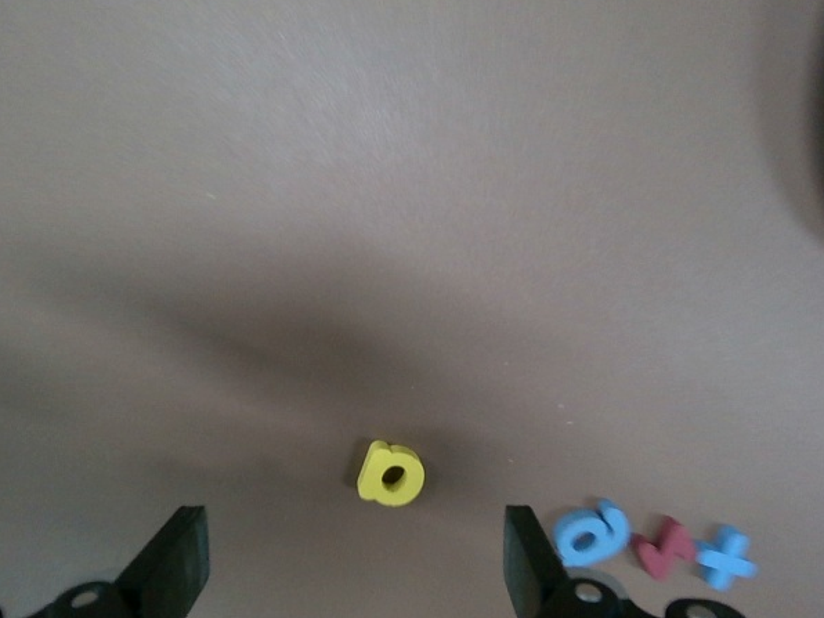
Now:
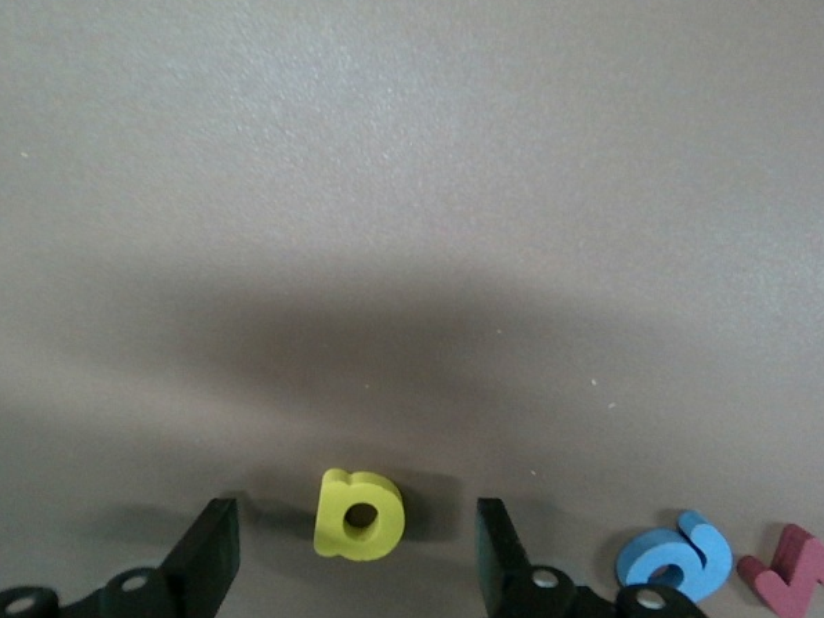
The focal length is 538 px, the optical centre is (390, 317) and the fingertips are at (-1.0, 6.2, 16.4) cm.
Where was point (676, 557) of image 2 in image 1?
[592, 528]
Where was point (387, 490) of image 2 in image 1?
[415, 459]
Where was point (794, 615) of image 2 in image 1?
[661, 575]
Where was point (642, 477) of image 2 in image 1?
[578, 471]
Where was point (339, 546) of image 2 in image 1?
[375, 493]
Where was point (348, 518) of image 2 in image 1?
[384, 475]
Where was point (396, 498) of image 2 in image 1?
[420, 465]
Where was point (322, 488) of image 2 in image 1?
[369, 453]
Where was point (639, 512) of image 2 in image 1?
[573, 495]
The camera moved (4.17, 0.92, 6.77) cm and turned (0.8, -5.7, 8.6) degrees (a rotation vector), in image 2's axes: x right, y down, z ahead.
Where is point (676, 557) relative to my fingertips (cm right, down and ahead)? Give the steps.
Same point in image 1: (592, 528)
Lens distortion: small
With the camera's turn undone = (592, 528) rotated by (-0.8, 5.7, -8.6) degrees = (689, 508)
Disparity in y = 508 - 557 = -49 px
Pixels from centre = 508 - 317 = 191 px
Depth = (focal length * move down - pixels from centre * move ahead) / disparity = (538 * 0.92 - 191 * 6.77) / (-49) = (494.96 - 1293.07) / (-49) = -798.11 / (-49) = 16.3 cm
Right of the camera = (x - centre x) * depth / focal length = (676 - 390) * 16.3 / 538 = 8.7 cm
Down from the camera = (y - centre y) * depth / focal length = (557 - 317) * 16.3 / 538 = 7.3 cm
From the fingertips = (right, down, depth) - fingertips = (8.7, 7.3, 16.3) - (-1.0, 6.2, 16.4) = (9.7, 1.1, -0.1) cm
Would closing now pinch that exact spot? no
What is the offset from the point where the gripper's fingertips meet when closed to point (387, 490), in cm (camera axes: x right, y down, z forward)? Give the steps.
Same point in image 1: (415, 459)
Lens distortion: small
With the camera's turn undone = (415, 459) rotated by (-0.8, 5.7, -8.6) degrees = (491, 459)
Disparity in x = 491 - 387 = 104 px
Pixels from centre = 491 - 390 = 101 px
Depth = (focal length * move right - pixels from centre * move ahead) / disparity = (538 * 4.17 - 101 * 6.77) / 104 = (2243.46 - 683.77) / 104 = 1559.69 / 104 = 15.0 cm
Right of the camera = (x - centre x) * depth / focal length = (387 - 390) * 15.0 / 538 = -0.1 cm
Down from the camera = (y - centre y) * depth / focal length = (490 - 317) * 15.0 / 538 = 4.8 cm
From the fingertips = (right, down, depth) - fingertips = (-0.1, 4.8, 15.0) - (-1.0, 6.2, 16.4) = (0.9, -1.4, -1.4) cm
Would closing now pinch that exact spot? maybe
